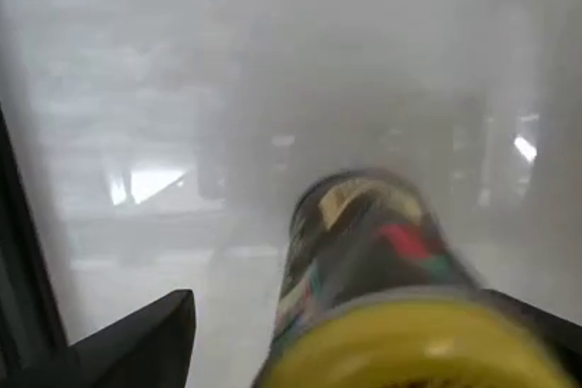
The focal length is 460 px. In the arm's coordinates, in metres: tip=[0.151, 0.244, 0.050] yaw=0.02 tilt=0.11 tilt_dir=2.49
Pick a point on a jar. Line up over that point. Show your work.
Jar: pixel (408, 344)
Going straight down, the gripper lands at: (340, 242)
Offset right in the image ≈ 0.007 m
Offset up in the image ≈ 0.022 m (measured parallel to the ground, though from here the point appears below the landing spot)
Image right, in the arm's axes = (cos(yaw), sin(yaw)) = (cos(0.02), sin(0.02)) = (1.000, 0.020)
Image up, in the arm's axes = (-sin(yaw), cos(yaw)) = (-0.020, 1.000)
Move = offset right × image right + offset up × image up = 0.007 × (1.000, 0.020) + 0.022 × (-0.020, 1.000) = (0.007, 0.022) m
New position = tip + move = (0.151, 0.244) + (0.007, 0.022) = (0.158, 0.266) m
Distance to move = √(0.007² + 0.022²) = 0.023 m
Lined up before the move (within 0.02 m)? 0.023 ≥ 0.02, so no
